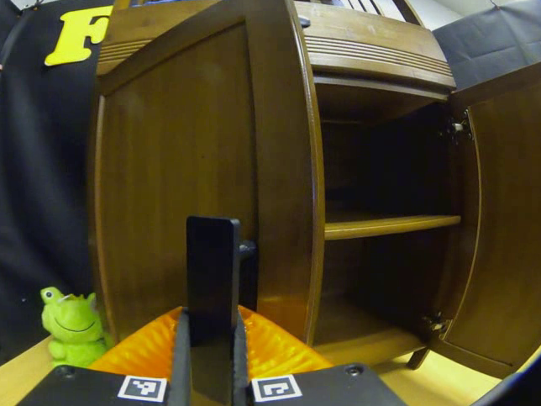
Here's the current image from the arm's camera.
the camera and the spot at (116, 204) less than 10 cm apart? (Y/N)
N
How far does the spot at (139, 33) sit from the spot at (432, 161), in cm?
55.5 cm
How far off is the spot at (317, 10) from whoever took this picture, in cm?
31.5 cm
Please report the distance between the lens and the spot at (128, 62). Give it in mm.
232 mm
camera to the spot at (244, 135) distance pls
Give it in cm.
16.5 cm
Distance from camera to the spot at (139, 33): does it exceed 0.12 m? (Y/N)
Y
